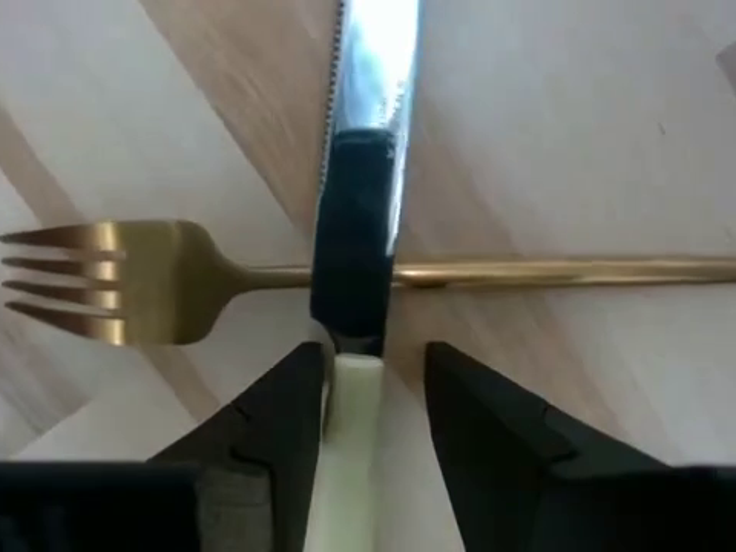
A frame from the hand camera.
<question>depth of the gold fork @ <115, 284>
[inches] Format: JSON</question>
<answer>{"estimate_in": 3.5}</answer>
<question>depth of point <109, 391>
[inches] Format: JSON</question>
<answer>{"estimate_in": 3.9}</answer>
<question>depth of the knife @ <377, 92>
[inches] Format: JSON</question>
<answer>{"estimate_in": 3.5}</answer>
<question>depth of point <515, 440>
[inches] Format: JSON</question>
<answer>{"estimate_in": 2.6}</answer>
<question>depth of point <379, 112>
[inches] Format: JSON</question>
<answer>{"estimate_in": 3.5}</answer>
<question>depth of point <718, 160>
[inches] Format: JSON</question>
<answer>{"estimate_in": 3.8}</answer>
